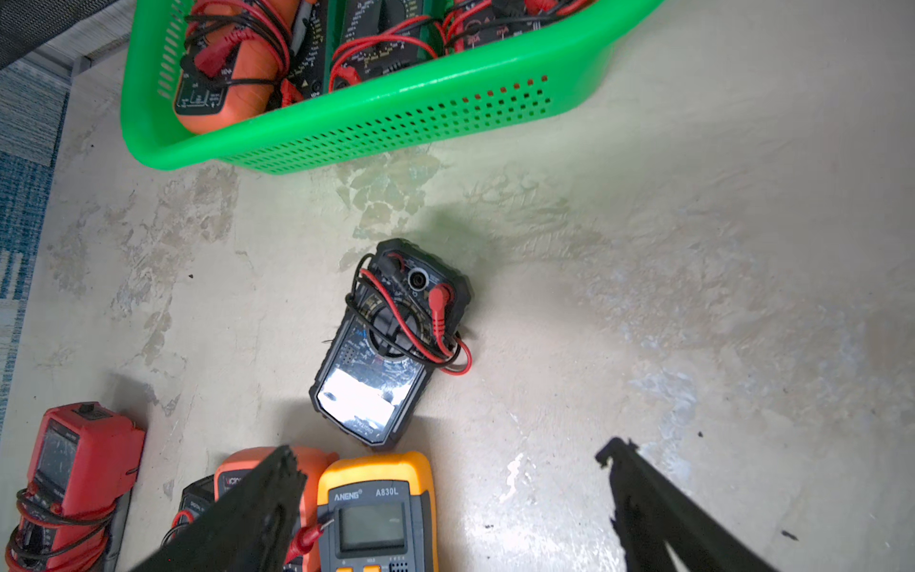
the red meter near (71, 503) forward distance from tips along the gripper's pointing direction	10.3 centimetres
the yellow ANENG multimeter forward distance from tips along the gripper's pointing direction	5.8 centimetres
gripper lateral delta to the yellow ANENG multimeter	4.7 centimetres to the left
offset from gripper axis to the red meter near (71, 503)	33.1 centimetres to the left; 19.5 centimetres down
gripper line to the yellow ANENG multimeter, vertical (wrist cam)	10.6 centimetres down
